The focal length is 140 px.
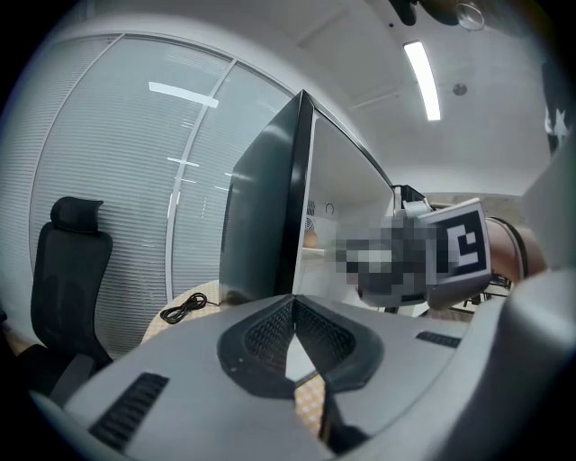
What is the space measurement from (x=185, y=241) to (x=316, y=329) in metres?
0.85

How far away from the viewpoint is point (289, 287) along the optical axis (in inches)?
5.16

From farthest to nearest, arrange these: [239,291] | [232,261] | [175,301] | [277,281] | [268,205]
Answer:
[175,301], [232,261], [239,291], [268,205], [277,281]

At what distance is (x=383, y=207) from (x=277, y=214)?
0.40 meters

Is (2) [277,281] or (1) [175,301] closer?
(2) [277,281]

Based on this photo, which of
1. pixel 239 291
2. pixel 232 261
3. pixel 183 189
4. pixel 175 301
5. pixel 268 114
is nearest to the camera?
pixel 239 291

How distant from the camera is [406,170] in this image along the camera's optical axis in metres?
2.28

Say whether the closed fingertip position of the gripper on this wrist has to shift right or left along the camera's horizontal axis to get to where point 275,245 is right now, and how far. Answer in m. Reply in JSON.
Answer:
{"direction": "left", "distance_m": 0.021}

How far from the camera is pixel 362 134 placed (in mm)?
1991

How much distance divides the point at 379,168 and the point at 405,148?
3578 mm

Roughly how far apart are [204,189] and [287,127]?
764mm

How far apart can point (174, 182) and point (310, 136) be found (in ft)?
2.68

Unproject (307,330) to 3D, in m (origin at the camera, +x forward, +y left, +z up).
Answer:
(0.087, -0.013, -0.075)

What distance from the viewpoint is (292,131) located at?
0.425 feet

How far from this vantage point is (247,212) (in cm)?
19.6

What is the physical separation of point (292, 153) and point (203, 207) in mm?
779

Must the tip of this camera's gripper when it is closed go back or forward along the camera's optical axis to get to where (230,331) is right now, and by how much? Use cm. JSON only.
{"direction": "back", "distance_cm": 5.3}

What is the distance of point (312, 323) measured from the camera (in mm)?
82

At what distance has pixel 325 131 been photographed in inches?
6.64

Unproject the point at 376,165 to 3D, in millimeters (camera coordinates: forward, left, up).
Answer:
(258, -197, 146)

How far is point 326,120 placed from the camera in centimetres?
15.4

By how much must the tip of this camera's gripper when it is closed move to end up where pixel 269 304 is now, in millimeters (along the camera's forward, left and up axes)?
(-20, 22, 0)

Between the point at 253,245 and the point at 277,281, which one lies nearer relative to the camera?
the point at 277,281

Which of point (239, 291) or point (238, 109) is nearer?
point (239, 291)

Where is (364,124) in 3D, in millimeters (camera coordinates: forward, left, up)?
(2055, -1457, 2057)

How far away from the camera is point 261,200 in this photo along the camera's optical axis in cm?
16.3

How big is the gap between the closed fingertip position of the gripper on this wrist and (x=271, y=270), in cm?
3.4
